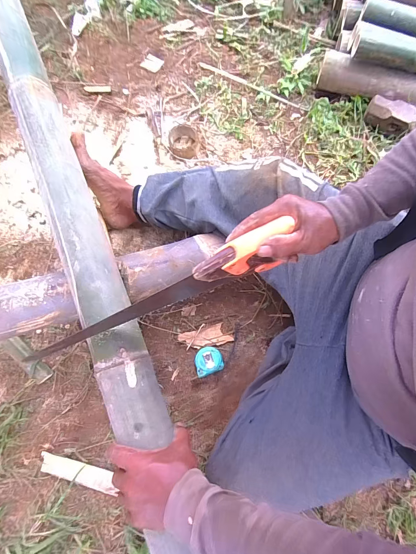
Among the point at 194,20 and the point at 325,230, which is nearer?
the point at 325,230

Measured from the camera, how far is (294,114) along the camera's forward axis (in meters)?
0.848

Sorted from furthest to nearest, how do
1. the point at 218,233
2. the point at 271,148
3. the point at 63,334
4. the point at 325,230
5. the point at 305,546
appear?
the point at 271,148 > the point at 63,334 > the point at 218,233 > the point at 325,230 > the point at 305,546

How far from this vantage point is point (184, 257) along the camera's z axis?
57.4 centimetres

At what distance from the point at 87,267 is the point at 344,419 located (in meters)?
0.471

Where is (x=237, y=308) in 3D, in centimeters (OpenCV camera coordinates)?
(7.8, 8.0, 66.5)

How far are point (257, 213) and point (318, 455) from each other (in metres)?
0.353

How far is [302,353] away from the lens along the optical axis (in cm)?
44.2

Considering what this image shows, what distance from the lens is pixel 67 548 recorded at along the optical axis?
20.46 inches

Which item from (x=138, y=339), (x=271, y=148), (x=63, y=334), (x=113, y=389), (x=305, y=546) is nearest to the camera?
(x=305, y=546)

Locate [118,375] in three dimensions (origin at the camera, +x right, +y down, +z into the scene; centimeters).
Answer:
(-12.9, 15.2, 43.6)

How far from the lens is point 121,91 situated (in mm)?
937

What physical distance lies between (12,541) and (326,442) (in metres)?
0.608

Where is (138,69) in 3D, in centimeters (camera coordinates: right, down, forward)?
(-19.6, -63.1, 97.3)

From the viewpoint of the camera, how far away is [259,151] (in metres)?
0.813

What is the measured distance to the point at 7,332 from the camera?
557mm

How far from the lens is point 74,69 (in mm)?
994

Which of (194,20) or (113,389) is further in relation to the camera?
(194,20)

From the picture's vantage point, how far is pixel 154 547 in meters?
0.366

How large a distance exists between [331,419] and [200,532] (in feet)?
0.742

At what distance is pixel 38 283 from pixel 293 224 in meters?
0.468

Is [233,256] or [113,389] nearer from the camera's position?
[233,256]

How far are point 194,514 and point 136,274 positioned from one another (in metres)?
0.391
